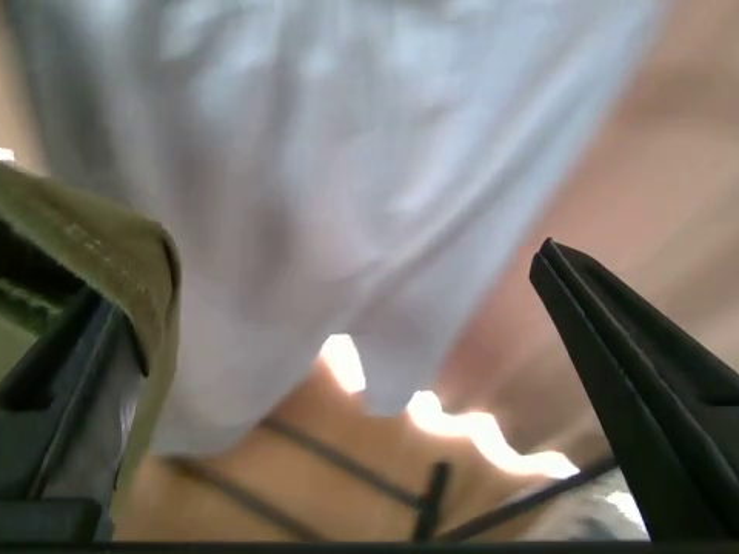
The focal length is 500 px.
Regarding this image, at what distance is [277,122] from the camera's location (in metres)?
0.337

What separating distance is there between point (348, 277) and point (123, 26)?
32.5 centimetres

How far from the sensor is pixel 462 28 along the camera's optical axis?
329 millimetres

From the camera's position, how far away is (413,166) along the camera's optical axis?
1.372ft

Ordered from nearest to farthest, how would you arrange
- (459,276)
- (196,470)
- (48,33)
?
1. (48,33)
2. (459,276)
3. (196,470)

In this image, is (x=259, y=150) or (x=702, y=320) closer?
(x=259, y=150)

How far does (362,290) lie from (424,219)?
0.118 metres

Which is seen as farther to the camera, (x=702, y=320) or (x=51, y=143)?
(x=702, y=320)

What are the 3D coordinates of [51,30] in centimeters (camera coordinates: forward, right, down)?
(23.4, -15.9, -12.4)

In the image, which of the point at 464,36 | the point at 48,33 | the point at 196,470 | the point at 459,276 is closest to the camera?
the point at 48,33

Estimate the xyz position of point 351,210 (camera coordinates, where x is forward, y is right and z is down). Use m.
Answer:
(0.439, -0.016, -0.058)

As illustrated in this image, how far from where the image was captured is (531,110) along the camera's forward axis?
0.407 metres

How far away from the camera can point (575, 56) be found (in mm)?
382

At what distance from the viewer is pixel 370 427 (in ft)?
3.306

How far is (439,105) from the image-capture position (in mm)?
373

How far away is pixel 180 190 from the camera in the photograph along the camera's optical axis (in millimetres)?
355

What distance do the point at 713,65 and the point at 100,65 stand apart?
1.678 feet

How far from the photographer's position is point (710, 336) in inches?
28.94

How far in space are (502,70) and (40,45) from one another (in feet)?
0.957

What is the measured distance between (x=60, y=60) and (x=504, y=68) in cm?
28.4

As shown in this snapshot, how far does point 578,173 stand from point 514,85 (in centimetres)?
26.4

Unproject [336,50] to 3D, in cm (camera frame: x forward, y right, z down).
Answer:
(30.5, -2.1, -13.9)

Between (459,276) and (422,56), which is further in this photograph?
(459,276)
